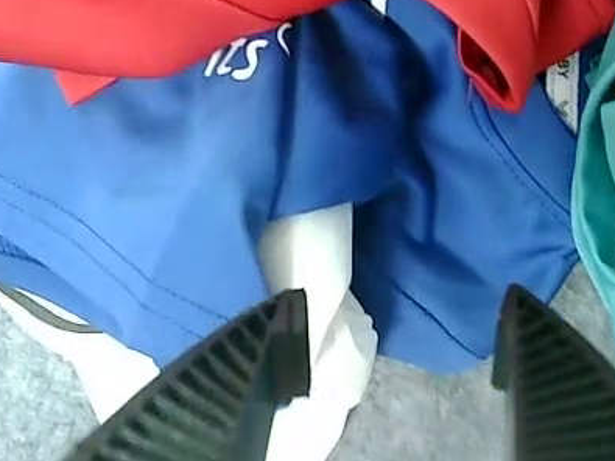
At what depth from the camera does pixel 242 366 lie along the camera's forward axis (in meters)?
0.11

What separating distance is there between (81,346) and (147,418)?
15.8 cm

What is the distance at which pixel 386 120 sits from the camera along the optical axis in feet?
0.67

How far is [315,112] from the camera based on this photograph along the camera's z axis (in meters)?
0.19

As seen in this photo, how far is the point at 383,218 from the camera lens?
0.23 meters

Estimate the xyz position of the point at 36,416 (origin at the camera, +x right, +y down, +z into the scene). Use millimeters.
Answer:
(-111, 76, 302)

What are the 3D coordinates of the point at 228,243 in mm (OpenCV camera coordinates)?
(-19, 3, 172)

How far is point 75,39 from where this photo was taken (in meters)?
0.18

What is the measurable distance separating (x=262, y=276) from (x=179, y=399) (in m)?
0.07

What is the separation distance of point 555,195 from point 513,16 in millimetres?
72

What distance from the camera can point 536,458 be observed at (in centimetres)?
8.7

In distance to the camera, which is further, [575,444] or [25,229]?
[25,229]

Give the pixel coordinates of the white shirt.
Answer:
[319,374]

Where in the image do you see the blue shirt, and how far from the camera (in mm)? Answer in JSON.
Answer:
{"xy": [165, 159], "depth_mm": 201}

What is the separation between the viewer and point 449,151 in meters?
0.23

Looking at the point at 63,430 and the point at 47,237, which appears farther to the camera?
the point at 63,430

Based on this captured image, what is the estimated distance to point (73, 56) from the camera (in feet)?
0.62

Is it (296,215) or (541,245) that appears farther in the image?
(541,245)

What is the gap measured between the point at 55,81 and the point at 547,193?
16.2cm
